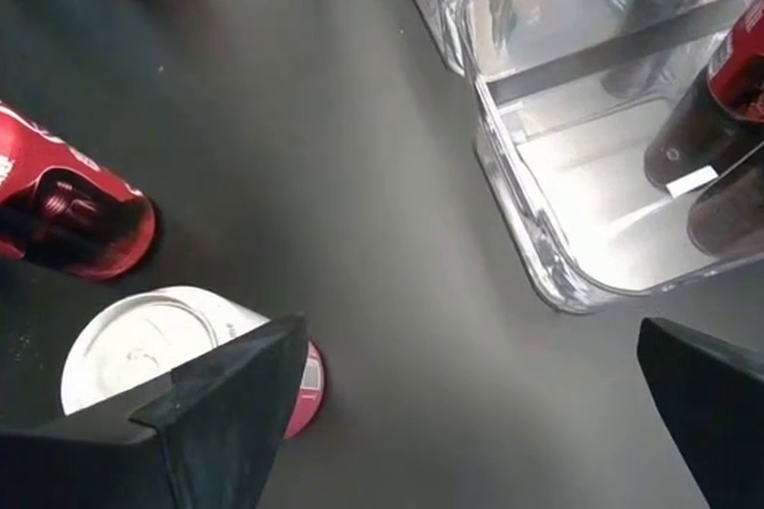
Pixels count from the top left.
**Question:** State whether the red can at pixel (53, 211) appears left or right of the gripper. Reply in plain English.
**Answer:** In the photo, the red can at pixel (53, 211) is found to the left of the gripper.

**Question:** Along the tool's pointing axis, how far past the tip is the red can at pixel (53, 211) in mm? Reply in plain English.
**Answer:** Only counting the approach direction, the red can at pixel (53, 211) is forward of the fingertip plane by 129 millimeters.

